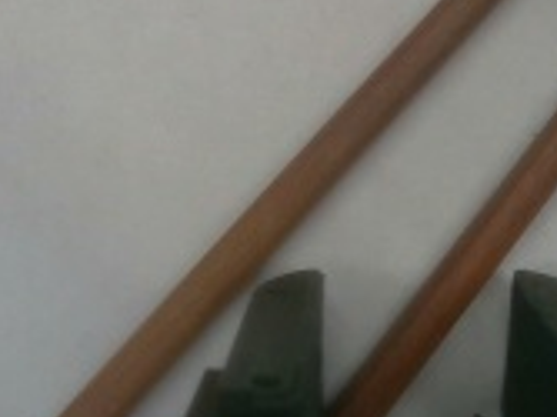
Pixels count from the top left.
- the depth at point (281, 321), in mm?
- 81 mm
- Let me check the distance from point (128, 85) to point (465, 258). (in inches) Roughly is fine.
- 2 in
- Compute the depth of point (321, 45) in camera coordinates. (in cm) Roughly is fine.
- 11 cm
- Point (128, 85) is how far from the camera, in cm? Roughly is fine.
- 12 cm
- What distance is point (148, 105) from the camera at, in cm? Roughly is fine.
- 12 cm
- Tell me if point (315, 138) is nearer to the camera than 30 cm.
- Yes
